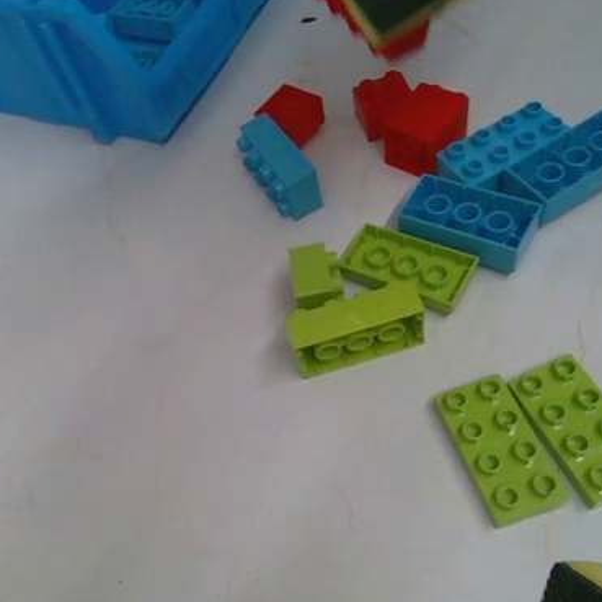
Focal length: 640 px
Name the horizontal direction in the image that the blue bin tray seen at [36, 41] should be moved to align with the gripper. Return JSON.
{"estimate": "right"}
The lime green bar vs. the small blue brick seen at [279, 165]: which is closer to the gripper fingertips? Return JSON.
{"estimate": "lime green bar"}
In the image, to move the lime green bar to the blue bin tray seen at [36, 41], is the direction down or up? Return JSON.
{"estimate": "up"}
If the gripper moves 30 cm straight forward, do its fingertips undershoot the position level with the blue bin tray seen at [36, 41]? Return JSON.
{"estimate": true}
